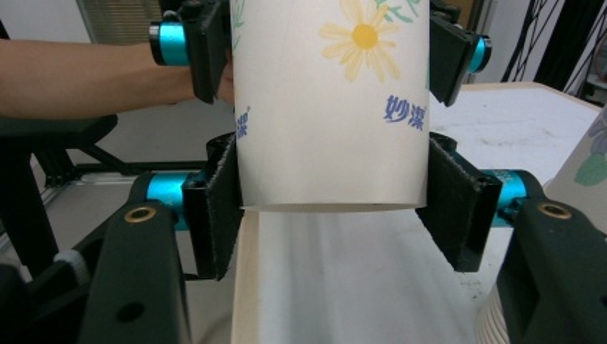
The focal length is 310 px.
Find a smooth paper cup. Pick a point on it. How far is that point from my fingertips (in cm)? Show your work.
Where the fingertips would meet: pixel (327, 189), depth ≈ 11.2 cm
Smooth paper cup: pixel (331, 53), depth ≈ 7.7 cm
Forward = object depth − fingertip depth = 7.7 − 11.2 = -3.5 cm
Right of the fingertips ≈ -0.2 cm
Down from the fingertips ≈ -3.6 cm
Total distance = √(forward² + right² + down²) = √((-3.5)² + (-0.2)² + (-3.6)²) = 5.0 cm
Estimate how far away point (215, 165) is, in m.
0.081
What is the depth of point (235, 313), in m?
0.202
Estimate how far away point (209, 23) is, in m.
0.111
